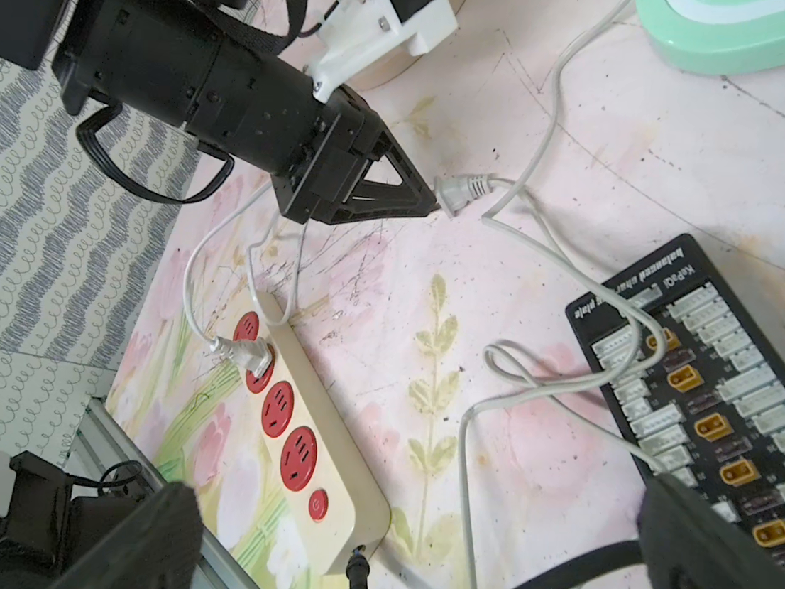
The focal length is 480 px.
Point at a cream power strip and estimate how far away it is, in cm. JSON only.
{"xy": [342, 513], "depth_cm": 28.1}
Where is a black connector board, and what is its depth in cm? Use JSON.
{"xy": [720, 415], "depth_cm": 18.3}
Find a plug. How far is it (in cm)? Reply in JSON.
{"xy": [460, 190], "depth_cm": 34.7}
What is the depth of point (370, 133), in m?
0.265
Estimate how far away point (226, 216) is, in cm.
60.7
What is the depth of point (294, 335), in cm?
41.8
